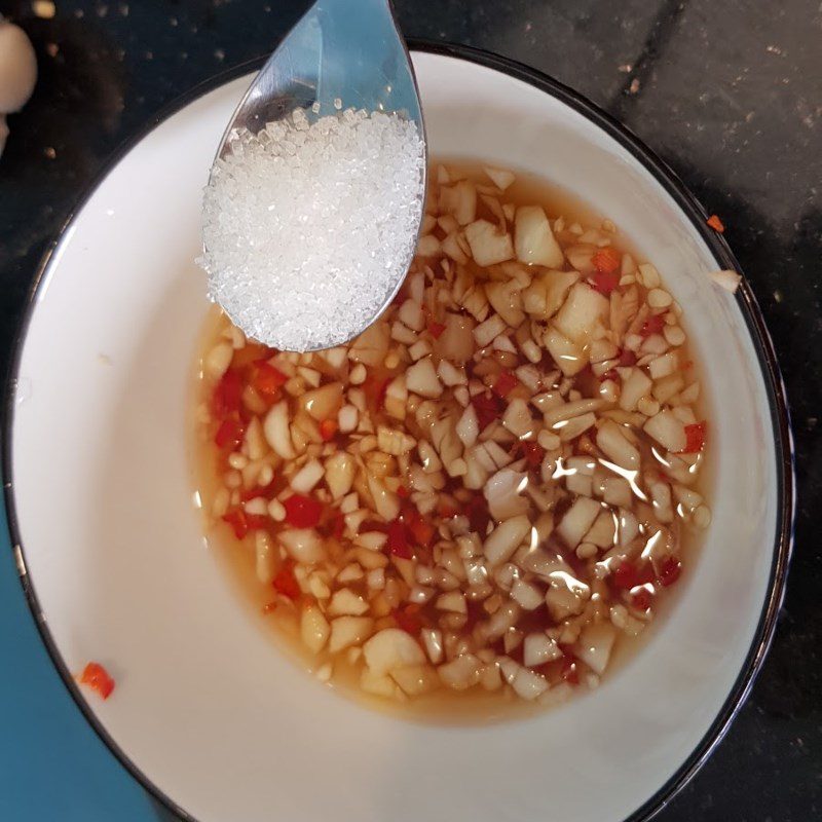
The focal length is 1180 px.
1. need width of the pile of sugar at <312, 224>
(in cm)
It's about 3.7 centimetres across.
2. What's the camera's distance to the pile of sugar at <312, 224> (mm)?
That's 201 millimetres.
